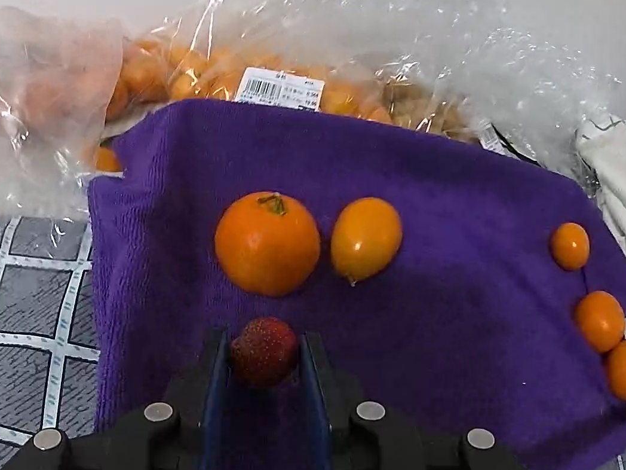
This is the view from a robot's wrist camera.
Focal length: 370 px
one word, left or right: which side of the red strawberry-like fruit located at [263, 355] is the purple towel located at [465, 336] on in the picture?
right
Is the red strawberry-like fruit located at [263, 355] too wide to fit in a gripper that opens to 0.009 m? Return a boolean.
true
